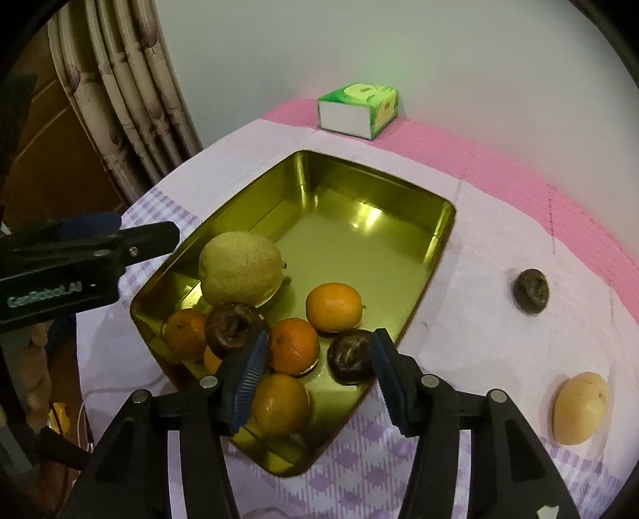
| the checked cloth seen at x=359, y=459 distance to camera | 4.9 inches |
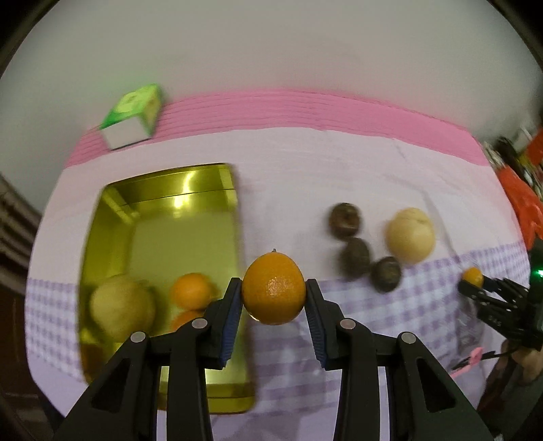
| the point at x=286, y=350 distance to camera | 6.7 inches |
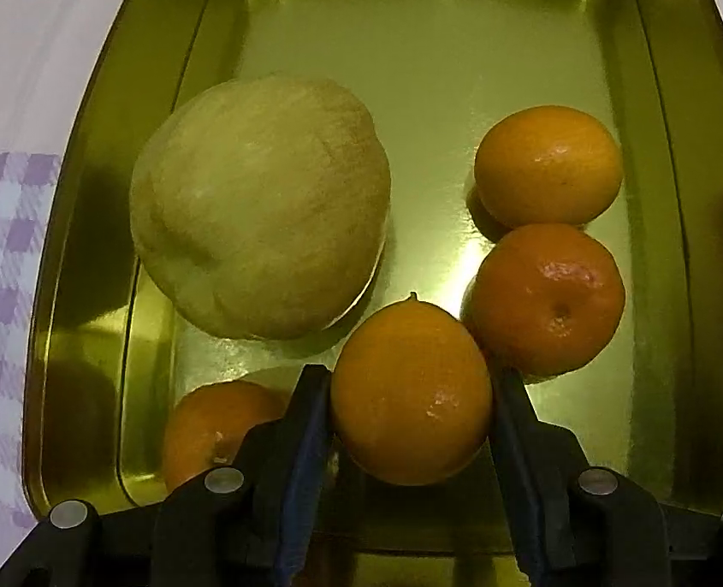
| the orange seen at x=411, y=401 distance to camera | 3.9 inches |
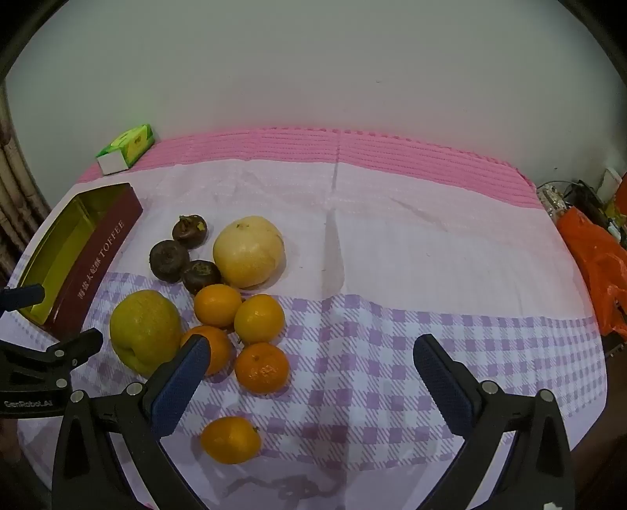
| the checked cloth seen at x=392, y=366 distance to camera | 6.7 inches |
